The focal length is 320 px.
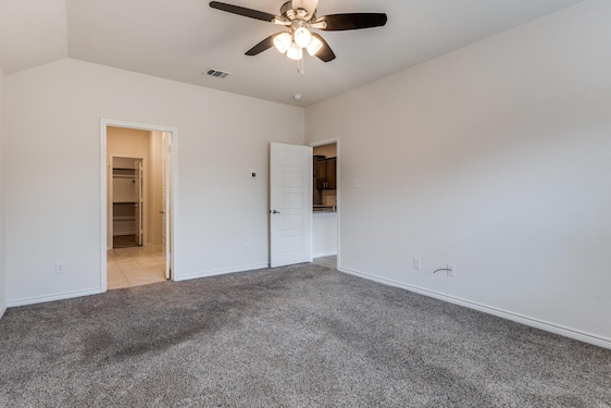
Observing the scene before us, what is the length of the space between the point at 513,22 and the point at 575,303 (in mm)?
2423

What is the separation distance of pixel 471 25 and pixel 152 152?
6394 mm

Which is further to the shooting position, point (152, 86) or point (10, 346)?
point (152, 86)

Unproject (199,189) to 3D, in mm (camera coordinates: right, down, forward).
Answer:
(-1494, -197, 4447)

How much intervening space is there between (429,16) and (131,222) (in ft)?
30.1

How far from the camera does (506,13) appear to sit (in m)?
2.63

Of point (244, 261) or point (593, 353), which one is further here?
point (244, 261)

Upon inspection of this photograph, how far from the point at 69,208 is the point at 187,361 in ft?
8.30

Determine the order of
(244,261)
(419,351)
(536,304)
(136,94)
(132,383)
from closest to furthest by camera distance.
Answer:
(132,383)
(419,351)
(536,304)
(136,94)
(244,261)

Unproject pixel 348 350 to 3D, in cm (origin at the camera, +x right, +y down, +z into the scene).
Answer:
(32, 109, 232)

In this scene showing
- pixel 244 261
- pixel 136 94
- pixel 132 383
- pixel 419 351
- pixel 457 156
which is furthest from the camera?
pixel 244 261

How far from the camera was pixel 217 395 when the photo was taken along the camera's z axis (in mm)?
1798

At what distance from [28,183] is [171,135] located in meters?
1.62

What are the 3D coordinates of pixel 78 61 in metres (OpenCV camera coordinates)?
(-2.55, -1.60, 3.57)

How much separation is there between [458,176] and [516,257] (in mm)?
947

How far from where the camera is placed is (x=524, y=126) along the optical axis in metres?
2.81

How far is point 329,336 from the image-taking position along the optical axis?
256cm

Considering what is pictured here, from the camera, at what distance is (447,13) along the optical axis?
264cm

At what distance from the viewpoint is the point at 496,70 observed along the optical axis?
2996 mm

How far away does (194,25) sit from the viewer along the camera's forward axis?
9.30 ft

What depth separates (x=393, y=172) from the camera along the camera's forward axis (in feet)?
13.1

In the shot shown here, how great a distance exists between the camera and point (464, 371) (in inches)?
80.4

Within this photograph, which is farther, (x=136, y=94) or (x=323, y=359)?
(x=136, y=94)
